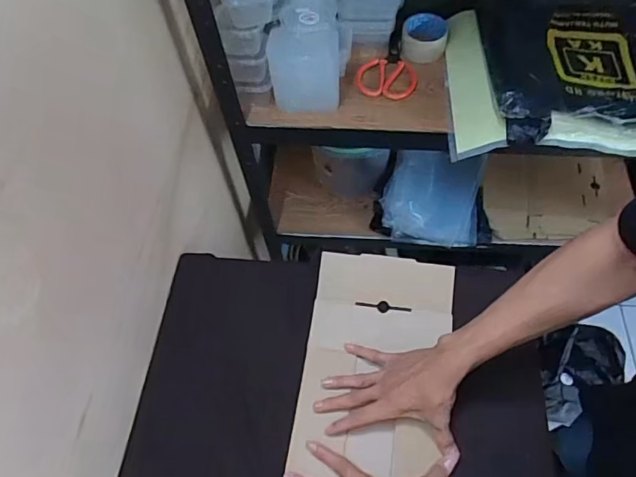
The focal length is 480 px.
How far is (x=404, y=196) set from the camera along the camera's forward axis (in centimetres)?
107.1

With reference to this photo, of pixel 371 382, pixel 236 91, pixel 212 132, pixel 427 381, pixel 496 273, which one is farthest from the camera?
pixel 212 132

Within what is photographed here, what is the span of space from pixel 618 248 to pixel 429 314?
31.0 cm

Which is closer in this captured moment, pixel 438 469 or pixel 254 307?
pixel 438 469

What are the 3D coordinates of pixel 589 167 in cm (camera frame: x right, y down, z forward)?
(63.2, -16.4, 106.6)

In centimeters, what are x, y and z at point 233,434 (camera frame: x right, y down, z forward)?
(-12.6, 29.8, 74.7)

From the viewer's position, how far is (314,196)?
1.190m

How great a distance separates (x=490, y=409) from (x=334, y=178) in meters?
0.622

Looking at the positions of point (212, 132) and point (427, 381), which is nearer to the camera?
point (427, 381)

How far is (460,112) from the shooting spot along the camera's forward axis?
0.811 m

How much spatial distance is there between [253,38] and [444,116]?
1.109ft

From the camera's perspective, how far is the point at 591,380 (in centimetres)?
111.4

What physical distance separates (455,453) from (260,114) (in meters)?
0.593

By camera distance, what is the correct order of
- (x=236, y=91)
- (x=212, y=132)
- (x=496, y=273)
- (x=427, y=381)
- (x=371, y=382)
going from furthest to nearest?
(x=212, y=132) > (x=236, y=91) > (x=496, y=273) > (x=371, y=382) > (x=427, y=381)

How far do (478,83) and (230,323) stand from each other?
591mm

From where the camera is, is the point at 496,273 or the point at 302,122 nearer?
the point at 496,273

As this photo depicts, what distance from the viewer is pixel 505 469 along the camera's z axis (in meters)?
0.948

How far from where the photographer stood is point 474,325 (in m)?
0.546

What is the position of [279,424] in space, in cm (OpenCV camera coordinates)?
(-5.8, 28.8, 75.6)

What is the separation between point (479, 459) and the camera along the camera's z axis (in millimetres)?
966

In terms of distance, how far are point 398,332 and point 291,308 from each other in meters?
0.179

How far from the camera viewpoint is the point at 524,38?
91.9 centimetres

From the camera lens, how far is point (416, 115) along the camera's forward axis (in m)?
0.823
